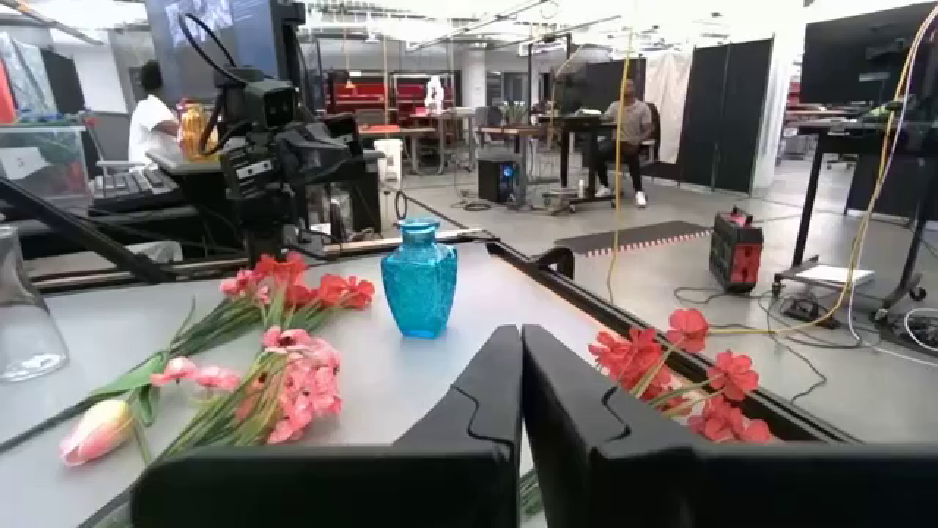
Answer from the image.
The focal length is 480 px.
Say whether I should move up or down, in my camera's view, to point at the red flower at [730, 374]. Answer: Down.
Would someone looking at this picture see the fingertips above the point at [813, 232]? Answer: No.
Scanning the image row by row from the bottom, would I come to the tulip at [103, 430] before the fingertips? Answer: Yes.
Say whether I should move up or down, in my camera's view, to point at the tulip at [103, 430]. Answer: Down.
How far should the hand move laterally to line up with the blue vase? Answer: Left: 7.3 cm.
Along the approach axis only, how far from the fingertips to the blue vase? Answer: 38.0 cm.
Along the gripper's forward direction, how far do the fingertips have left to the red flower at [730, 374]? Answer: 19.8 cm.
